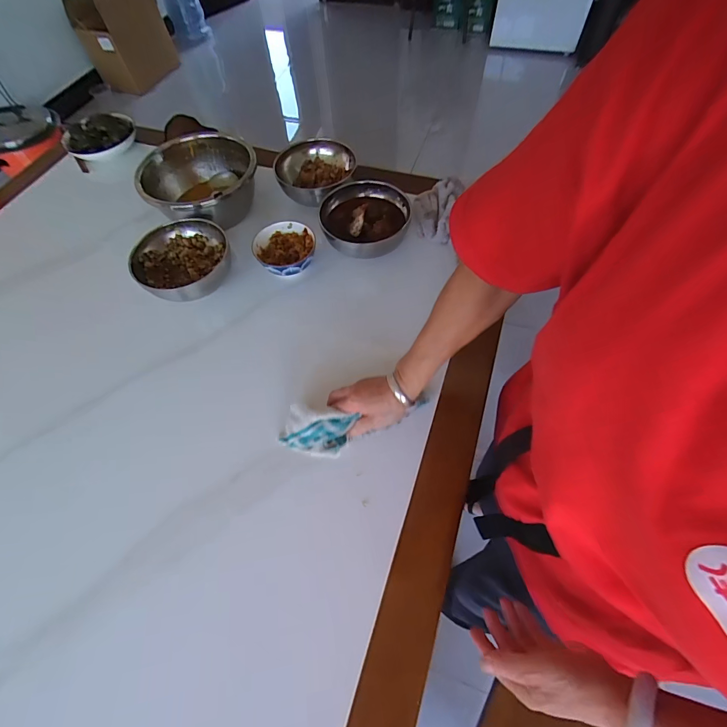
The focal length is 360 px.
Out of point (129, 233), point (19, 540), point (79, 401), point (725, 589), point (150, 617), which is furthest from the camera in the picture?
point (129, 233)

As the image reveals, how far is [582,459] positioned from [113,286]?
76.4 centimetres

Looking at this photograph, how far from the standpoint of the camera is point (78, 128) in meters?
0.950

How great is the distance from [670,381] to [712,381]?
1.4cm

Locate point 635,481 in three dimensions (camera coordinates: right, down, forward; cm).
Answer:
(13.8, 6.0, 18.4)

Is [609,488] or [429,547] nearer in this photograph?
[609,488]

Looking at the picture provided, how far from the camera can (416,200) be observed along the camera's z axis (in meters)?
0.751

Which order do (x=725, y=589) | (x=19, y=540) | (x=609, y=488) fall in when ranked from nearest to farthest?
(x=725, y=589) < (x=609, y=488) < (x=19, y=540)

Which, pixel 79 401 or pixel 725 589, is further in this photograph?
pixel 79 401

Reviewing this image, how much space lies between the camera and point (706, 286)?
15.2cm

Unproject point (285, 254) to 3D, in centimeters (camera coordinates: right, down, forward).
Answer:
(-14.5, -20.4, 67.9)

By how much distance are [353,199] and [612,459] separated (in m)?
0.664

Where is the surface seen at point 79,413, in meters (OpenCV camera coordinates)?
(-0.461, 0.081, 0.588)

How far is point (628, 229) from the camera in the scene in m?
0.189

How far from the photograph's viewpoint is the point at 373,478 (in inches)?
20.20

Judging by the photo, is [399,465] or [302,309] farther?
[302,309]

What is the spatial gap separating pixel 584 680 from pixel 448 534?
0.180 m

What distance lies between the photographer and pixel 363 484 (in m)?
0.511

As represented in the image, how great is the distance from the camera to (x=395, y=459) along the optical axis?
1.707 ft

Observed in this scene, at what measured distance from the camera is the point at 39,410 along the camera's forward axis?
0.583 metres

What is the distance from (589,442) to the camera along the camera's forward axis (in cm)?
21.0

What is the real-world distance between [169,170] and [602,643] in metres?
1.070

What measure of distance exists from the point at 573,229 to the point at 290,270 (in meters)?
0.516
